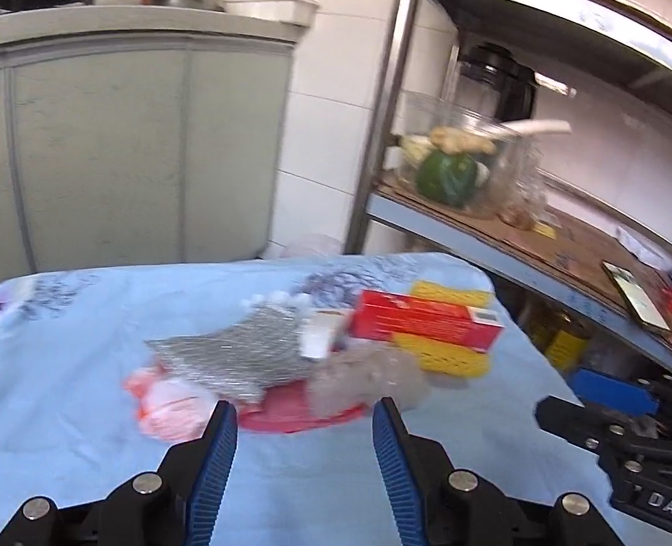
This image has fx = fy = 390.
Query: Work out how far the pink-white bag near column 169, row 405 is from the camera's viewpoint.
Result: roughly 19.7 cm
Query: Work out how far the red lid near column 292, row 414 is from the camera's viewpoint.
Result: roughly 24.7 cm
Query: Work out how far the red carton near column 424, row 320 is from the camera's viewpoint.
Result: roughly 32.7 cm
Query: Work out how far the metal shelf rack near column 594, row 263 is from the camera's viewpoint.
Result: roughly 53.5 cm
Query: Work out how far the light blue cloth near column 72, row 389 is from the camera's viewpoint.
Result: roughly 22.1 cm
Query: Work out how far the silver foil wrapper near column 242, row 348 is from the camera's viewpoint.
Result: roughly 25.2 cm
